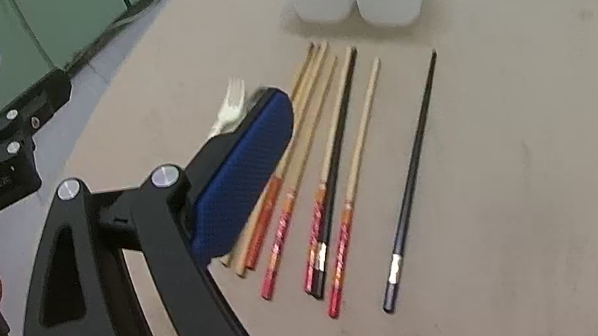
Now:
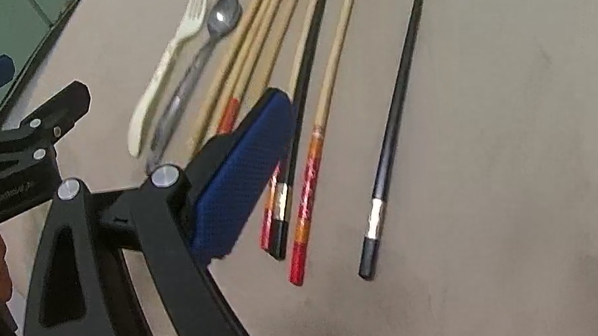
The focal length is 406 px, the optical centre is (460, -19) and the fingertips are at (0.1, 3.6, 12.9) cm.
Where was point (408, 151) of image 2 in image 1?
[420, 221]
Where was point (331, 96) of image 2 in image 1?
[358, 178]
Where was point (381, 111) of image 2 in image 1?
[398, 188]
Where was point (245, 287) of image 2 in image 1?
[291, 321]
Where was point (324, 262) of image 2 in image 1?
[356, 301]
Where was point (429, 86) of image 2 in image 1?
[435, 176]
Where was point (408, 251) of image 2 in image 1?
[421, 293]
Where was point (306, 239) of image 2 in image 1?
[341, 284]
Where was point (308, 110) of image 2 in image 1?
[339, 187]
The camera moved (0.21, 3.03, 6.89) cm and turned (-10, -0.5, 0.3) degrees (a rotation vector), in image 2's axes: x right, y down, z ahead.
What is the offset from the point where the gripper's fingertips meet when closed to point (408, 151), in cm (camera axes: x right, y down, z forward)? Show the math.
In image 1: (420, 221)
Lens distortion: too large to triangulate
Depth ≈ 19.4 cm
Right of the camera ≈ -2.7 cm
Down from the camera ≈ 8.8 cm
Offset = (right, down, depth) − fingertips = (-2.7, 8.8, 19.4) − (0.1, 3.6, 12.9) = (-2.8, 5.2, 6.5) cm
Between the fingers? no
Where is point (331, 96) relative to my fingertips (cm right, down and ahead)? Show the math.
In image 1: (358, 178)
Lens distortion: too large to triangulate
Depth ≈ 21.8 cm
Right of the camera ≈ -7.4 cm
Down from the camera ≈ 6.6 cm
Offset = (right, down, depth) − fingertips = (-7.4, 6.6, 21.8) − (0.1, 3.6, 12.9) = (-7.5, 3.0, 8.9) cm
Between the fingers? no
